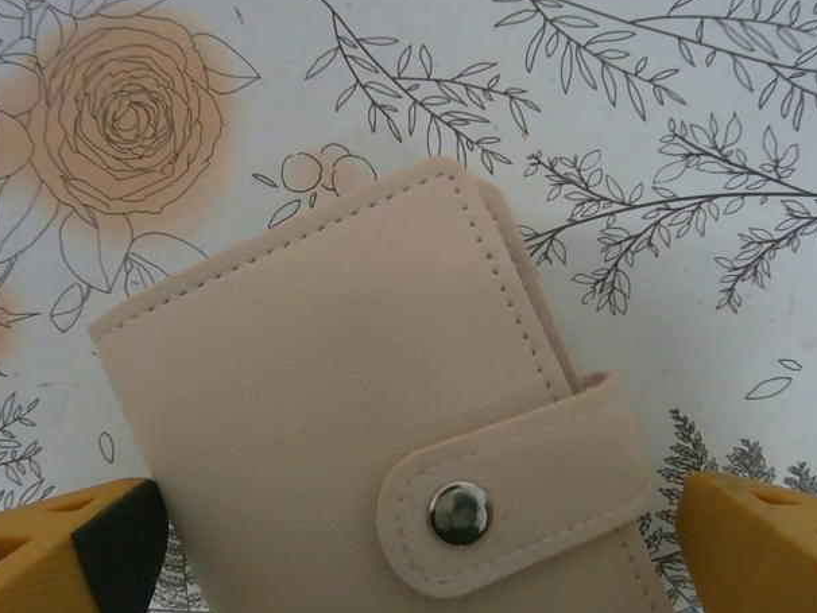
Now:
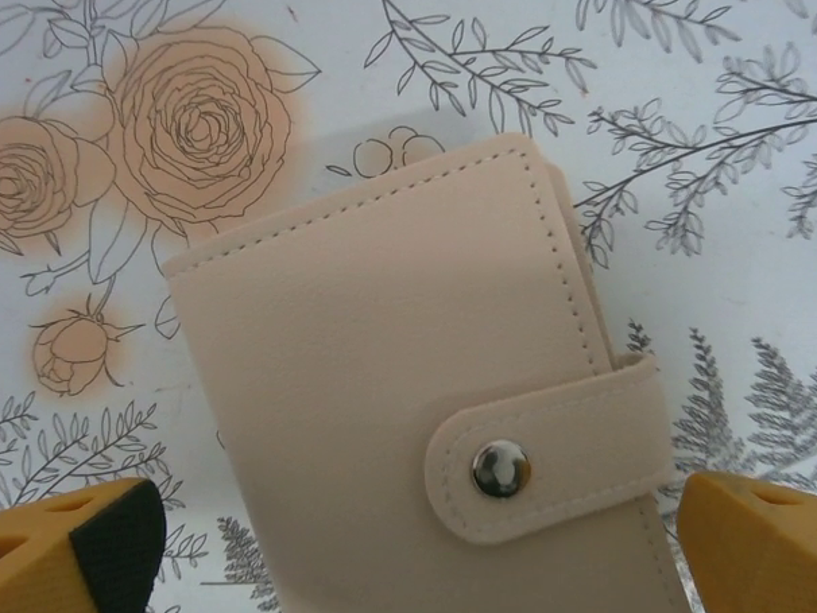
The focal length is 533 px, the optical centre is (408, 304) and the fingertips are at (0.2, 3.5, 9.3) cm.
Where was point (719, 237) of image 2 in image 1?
[646, 300]
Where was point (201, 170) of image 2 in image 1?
[123, 161]
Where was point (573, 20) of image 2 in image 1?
[522, 61]
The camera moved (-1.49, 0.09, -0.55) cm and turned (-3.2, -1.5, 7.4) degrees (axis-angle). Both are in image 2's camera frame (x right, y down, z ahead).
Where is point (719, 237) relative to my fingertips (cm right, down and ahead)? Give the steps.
In image 1: (646, 300)
Lens distortion: small
Corrected for the turn = (646, 300) rotated by (3.2, 1.5, -7.4) degrees = (659, 238)
Parallax in x = 659 - 719 = -60 px
Pixels from centre = 659 - 408 = 251 px
Depth = (focal length * move right - pixels from centre * move ahead) / parallax = (533 * (-1.49) - 251 * (-0.55)) / (-60) = (-794.17 - (-138.05)) / (-60) = -656.12 / (-60) = 10.9 cm
Right of the camera = (x - centre x) * depth / focal length = (719 - 408) * 10.9 / 533 = 6.4 cm
Down from the camera = (y - centre y) * depth / focal length = (237 - 304) * 10.9 / 533 = -1.4 cm
From the fingertips = (right, down, depth) - fingertips = (6.4, -1.4, 10.9) - (0.2, 3.5, 9.3) = (6.2, -4.9, 1.6) cm
If I closed now, would that point be between the fingertips? no
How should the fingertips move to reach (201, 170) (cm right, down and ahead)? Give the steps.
In image 1: (123, 161)
Lens distortion: small
Corrected for the turn = (123, 161) rotated by (3.2, 1.5, -7.4) degrees = (119, 168)
Parallax in x = 119 - 201 = -82 px
Pixels from centre = 119 - 408 = -289 px
Depth = (focal length * move right - pixels from centre * move ahead) / parallax = (533 * (-1.49) - (-289) * (-0.55)) / (-82) = (-794.17 - 158.95) / (-82) = -953.12 / (-82) = 11.6 cm
Right of the camera = (x - centre x) * depth / focal length = (201 - 408) * 11.6 / 533 = -4.5 cm
Down from the camera = (y - centre y) * depth / focal length = (170 - 304) * 11.6 / 533 = -2.9 cm
From the fingertips = (right, down, depth) - fingertips = (-4.5, -2.9, 11.6) - (0.2, 3.5, 9.3) = (-4.7, -6.4, 2.3) cm
If I closed now, would that point be between the fingertips? no
